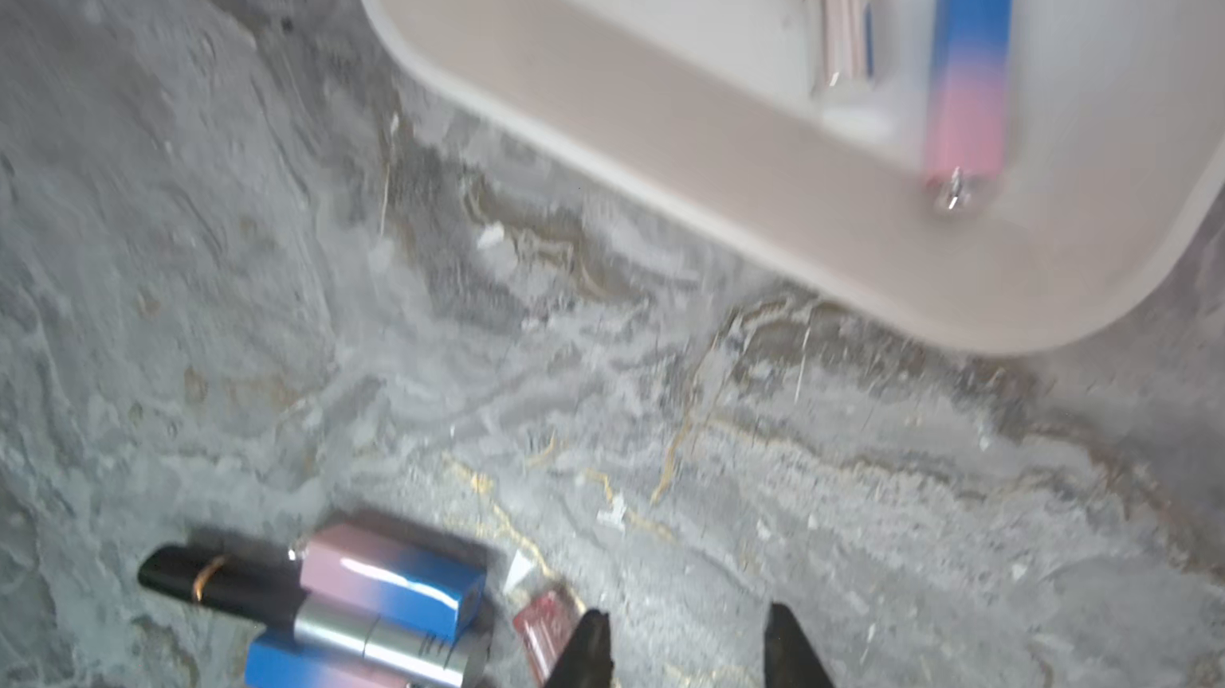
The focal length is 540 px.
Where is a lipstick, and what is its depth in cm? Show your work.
Position in the image: (204, 576)
Opposite edges: (148, 558), (482, 668)
Apparent span = sqrt((482 - 148)**2 + (668 - 558)**2) = 352 px
Actual span ~ 15.7 cm
Depth = focal length * actual span / apparent span = 540 * 15.7 / 352 = 24.1 cm
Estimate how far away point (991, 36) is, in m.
0.180
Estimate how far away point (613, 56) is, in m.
0.218
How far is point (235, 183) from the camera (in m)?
0.242
